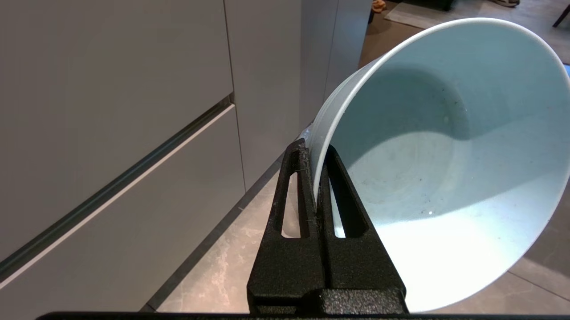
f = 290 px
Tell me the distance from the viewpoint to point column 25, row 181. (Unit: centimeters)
It's 32.2 centimeters away.

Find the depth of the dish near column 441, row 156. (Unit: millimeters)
It's about 209 millimeters away.

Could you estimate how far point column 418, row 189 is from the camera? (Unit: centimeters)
The camera is 21.4 centimeters from point column 418, row 189.

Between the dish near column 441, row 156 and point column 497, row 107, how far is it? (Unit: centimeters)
That's roughly 4.7 centimeters.

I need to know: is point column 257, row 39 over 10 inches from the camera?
Yep

